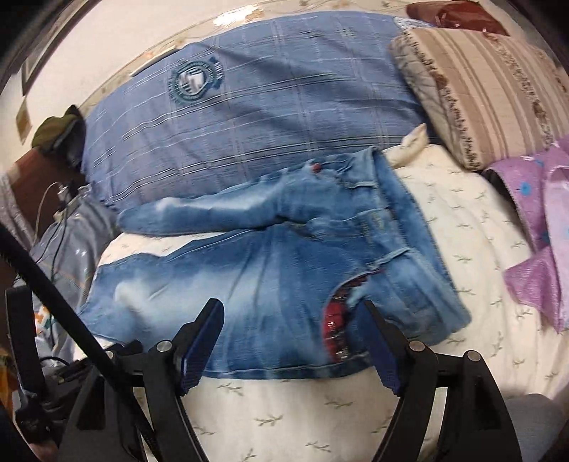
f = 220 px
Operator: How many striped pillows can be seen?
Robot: There is one striped pillow.
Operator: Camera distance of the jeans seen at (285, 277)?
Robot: About 24.1 centimetres.
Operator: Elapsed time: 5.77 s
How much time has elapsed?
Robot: The elapsed time is 5.77 s.
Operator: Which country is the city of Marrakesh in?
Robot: Marrakesh is in Morocco.
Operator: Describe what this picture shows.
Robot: A black gripper is held over a bed with a cream leaf-print sheet, where blue denim clothing lies spread out near a striped pillow and some purple fabric.
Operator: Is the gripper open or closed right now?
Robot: The gripper is open.
